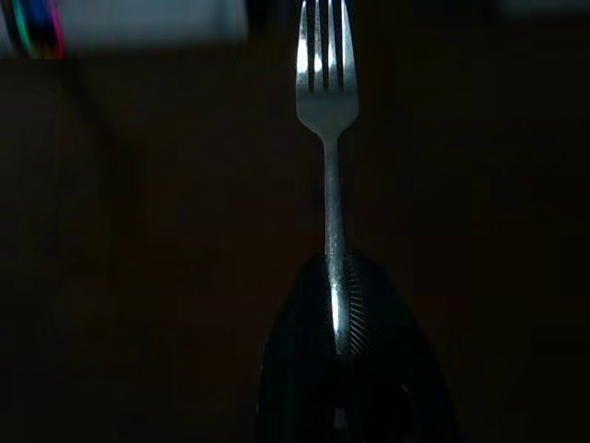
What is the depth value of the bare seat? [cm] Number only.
bare seat not found
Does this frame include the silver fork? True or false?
true
